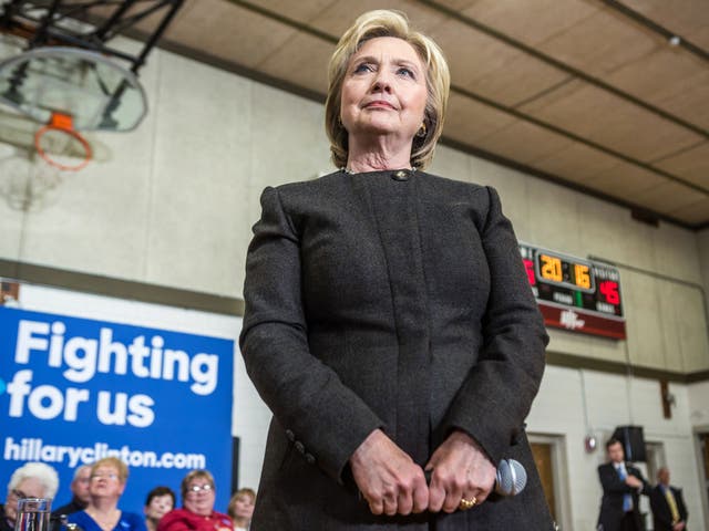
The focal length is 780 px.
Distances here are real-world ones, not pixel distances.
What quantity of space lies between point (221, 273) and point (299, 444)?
19.8ft

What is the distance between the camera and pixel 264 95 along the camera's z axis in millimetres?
7660

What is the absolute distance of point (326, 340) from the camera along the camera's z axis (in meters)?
1.05

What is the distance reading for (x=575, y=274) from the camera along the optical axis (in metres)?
9.19

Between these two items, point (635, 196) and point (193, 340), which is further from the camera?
point (635, 196)

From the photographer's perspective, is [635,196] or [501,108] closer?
[501,108]

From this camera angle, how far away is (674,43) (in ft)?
23.4

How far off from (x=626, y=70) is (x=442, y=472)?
7.59 metres

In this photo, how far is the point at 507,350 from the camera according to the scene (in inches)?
39.8

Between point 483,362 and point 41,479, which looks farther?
point 41,479

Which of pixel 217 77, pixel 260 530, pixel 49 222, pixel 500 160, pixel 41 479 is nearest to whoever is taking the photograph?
pixel 260 530

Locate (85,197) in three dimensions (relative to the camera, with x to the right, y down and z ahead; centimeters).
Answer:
(-216, -55, 625)

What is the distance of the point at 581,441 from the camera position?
30.0 feet

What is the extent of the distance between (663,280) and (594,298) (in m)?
2.12

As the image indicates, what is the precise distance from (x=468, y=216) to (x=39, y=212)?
5520mm

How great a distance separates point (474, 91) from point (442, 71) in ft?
23.0

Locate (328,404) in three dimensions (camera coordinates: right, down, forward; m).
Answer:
(-0.03, 0.16, 0.92)

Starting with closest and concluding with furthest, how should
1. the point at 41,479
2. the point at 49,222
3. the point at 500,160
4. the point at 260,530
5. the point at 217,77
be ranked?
the point at 260,530
the point at 41,479
the point at 49,222
the point at 217,77
the point at 500,160

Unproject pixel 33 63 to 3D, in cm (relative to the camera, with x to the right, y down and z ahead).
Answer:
(-217, -137, 526)

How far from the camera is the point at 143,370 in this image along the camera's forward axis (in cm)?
610

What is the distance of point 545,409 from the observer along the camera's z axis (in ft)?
29.1

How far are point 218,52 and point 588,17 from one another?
338 cm

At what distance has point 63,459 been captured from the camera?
5586 mm
